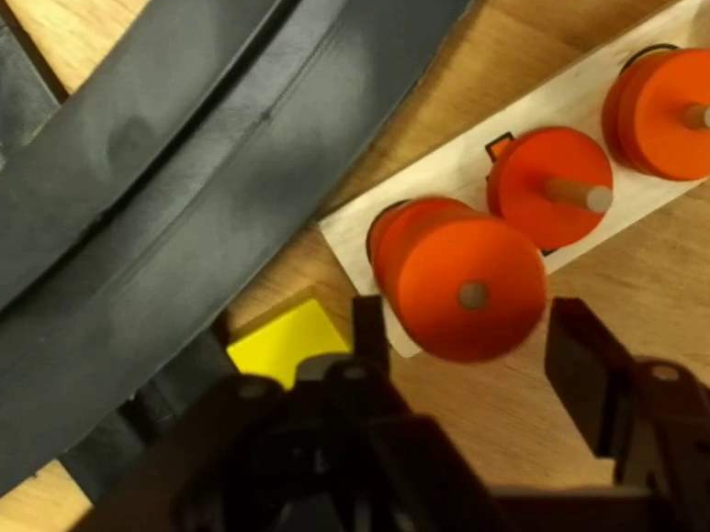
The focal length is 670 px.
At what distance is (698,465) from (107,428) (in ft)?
0.565

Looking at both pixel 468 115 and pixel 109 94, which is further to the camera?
pixel 468 115

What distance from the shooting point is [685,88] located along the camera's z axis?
188mm

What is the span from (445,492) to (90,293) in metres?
0.123

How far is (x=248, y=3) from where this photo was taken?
16.3 centimetres

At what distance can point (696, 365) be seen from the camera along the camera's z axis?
24.4 centimetres

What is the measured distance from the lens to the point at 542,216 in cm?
20.2

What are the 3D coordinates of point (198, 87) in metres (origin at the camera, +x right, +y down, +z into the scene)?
(-0.039, -0.044, 0.165)

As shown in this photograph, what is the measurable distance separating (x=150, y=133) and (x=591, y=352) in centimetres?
11.5

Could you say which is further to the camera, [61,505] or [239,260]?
[61,505]

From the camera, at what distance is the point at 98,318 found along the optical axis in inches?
6.86

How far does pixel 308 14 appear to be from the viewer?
0.167 metres

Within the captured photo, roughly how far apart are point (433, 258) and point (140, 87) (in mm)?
83

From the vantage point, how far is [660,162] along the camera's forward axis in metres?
0.192

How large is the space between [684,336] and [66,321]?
0.668ft

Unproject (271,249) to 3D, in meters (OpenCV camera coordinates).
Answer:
(-0.021, -0.004, 0.172)

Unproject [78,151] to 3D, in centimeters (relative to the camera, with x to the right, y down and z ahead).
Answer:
(-6.8, -2.8, 16.5)

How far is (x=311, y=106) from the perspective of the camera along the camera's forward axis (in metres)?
0.167

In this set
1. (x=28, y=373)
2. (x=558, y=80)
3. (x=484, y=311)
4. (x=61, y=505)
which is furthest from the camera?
(x=61, y=505)

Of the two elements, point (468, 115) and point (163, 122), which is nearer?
point (163, 122)

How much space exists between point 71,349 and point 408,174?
0.352 feet

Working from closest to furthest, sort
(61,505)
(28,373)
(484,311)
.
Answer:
(484,311), (28,373), (61,505)

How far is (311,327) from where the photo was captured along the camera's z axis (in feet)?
0.690
